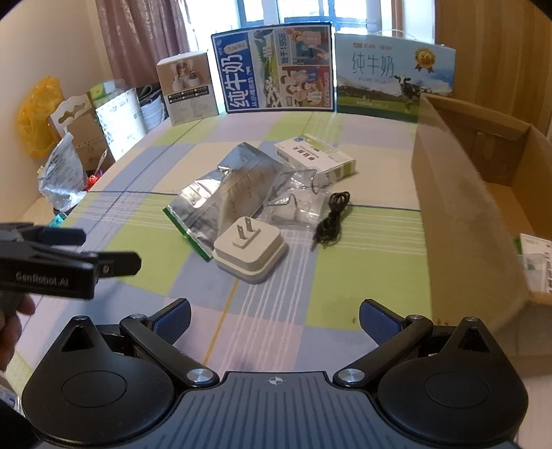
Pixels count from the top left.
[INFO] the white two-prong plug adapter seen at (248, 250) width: 6.4 centimeters
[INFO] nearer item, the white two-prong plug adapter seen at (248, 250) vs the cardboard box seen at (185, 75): the white two-prong plug adapter
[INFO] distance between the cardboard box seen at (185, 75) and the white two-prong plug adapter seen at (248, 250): 53.4 centimeters
